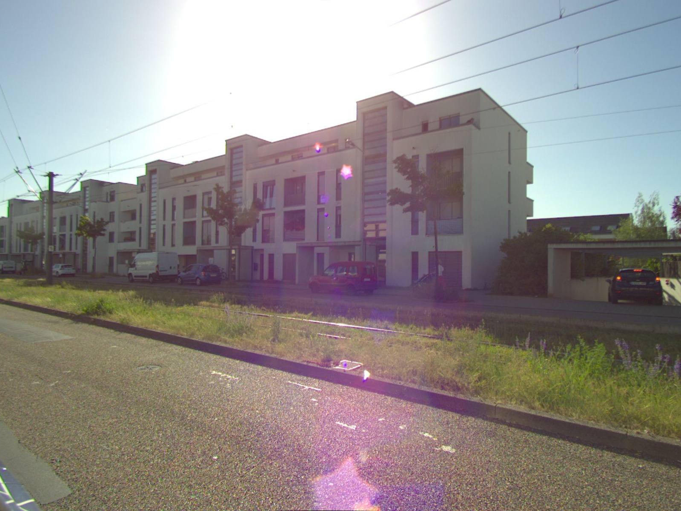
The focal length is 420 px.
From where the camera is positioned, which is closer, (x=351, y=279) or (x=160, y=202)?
(x=351, y=279)

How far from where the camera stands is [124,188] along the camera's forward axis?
58394mm

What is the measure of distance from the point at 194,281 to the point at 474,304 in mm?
20285

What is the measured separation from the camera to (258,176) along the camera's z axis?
124 ft

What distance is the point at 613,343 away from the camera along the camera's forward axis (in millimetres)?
8258

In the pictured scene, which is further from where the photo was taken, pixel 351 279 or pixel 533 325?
pixel 351 279

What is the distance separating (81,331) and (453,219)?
22.0 metres

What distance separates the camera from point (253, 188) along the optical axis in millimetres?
38244

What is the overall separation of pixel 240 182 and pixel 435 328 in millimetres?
33107

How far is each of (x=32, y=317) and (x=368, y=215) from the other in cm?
2346

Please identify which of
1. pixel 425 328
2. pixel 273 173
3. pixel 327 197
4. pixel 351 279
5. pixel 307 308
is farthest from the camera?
pixel 273 173

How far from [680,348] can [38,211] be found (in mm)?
93549

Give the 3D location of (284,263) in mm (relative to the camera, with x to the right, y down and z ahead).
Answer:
(-4758, 662, 35574)

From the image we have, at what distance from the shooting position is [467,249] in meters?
25.8

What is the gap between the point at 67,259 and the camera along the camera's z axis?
187 ft

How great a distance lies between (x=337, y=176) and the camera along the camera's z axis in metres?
32.3

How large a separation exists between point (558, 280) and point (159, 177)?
43062 mm

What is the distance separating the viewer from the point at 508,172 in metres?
31.6

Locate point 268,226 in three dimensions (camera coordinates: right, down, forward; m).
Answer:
(-6.31, -2.45, 36.97)

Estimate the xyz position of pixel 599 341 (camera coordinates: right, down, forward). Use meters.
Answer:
(5.07, 1.65, 8.51)

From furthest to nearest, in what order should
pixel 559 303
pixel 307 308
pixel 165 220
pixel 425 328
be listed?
pixel 165 220 > pixel 559 303 > pixel 307 308 > pixel 425 328

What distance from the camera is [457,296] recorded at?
18.8 metres
